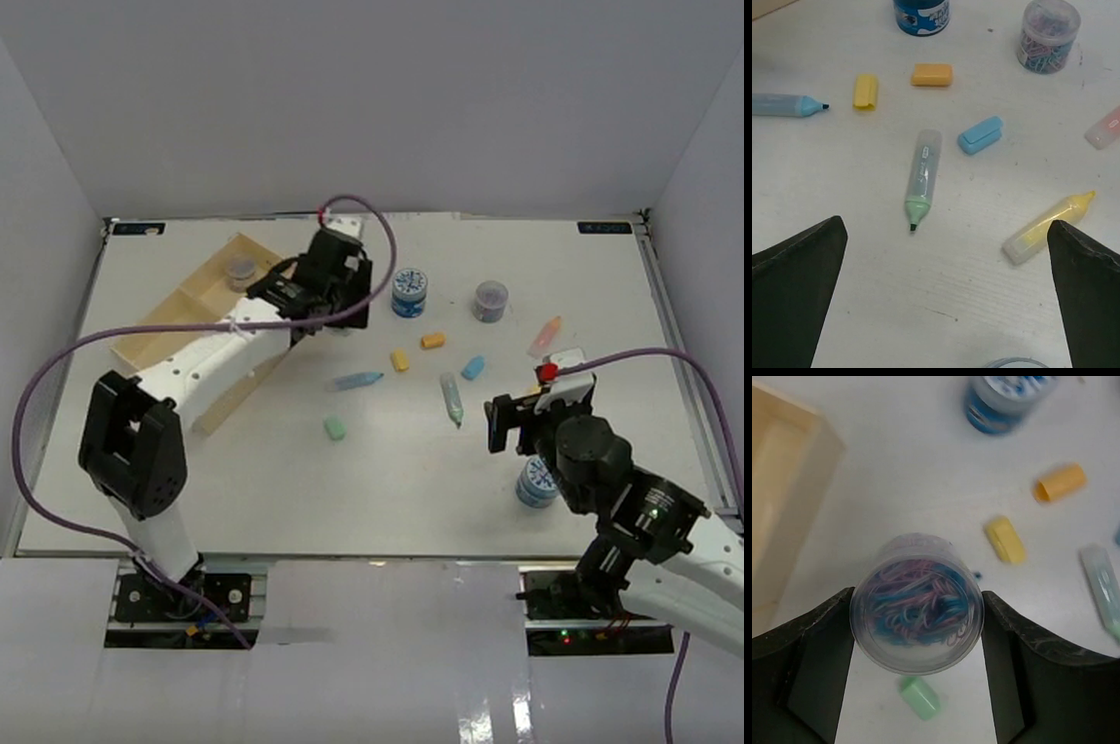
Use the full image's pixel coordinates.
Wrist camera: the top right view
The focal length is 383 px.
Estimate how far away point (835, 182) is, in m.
0.367
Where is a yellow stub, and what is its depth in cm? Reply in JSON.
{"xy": [865, 90], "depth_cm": 39.3}
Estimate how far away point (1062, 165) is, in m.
0.381
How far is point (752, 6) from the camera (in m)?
0.437
